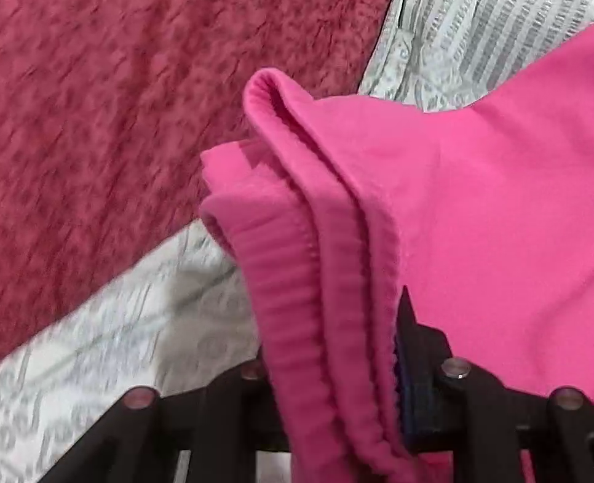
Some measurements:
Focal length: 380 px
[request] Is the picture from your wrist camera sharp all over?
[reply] No, parts of it look soft and blurry, such as the patterned fabric at the lower left.
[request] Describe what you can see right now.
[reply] A black gripper is holding the folded, ribbed edge of a bright pink fabric item above a white and grey patterned cloth, with a textured dark red fabric at the upper left.
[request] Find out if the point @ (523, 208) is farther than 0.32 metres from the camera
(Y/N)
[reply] N
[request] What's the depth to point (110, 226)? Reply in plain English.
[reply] Looks like 0.308 metres.
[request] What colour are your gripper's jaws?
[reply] Black
